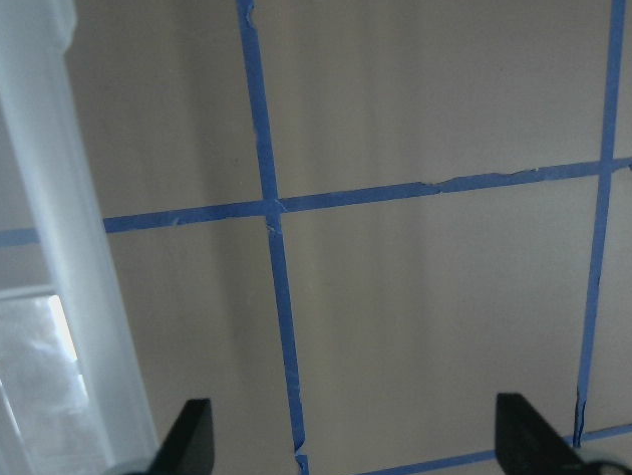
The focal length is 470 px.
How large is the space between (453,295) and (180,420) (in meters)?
0.256

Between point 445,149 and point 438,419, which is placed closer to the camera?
point 445,149

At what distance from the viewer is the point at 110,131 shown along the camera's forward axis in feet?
0.915

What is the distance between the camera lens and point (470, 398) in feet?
1.238

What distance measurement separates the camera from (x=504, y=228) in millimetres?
333

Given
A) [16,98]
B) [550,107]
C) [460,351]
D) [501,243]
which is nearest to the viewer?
[16,98]

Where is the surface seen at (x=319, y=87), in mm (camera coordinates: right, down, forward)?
(2, -92, 287)

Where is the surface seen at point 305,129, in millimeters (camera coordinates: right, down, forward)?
(-7, -68, 293)

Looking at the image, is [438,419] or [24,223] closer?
[24,223]

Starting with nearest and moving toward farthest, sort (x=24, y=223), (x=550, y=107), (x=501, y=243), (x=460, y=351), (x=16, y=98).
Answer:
(x=16, y=98) → (x=24, y=223) → (x=550, y=107) → (x=501, y=243) → (x=460, y=351)

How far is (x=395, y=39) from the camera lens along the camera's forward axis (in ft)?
0.930

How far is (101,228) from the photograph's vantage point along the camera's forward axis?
296mm

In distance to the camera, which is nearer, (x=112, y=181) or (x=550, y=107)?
(x=112, y=181)

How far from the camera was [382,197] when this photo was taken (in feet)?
1.030

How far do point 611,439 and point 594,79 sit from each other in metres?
0.313

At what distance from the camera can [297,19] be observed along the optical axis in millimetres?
273

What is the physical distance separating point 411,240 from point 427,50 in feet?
0.406

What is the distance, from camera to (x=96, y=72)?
0.880 feet

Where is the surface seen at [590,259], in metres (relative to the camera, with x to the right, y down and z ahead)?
(0.207, 0.017, 0.351)

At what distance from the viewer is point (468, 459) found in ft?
1.305

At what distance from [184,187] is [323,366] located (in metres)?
0.165

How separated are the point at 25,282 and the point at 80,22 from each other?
0.539 feet

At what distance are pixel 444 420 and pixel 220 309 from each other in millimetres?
206
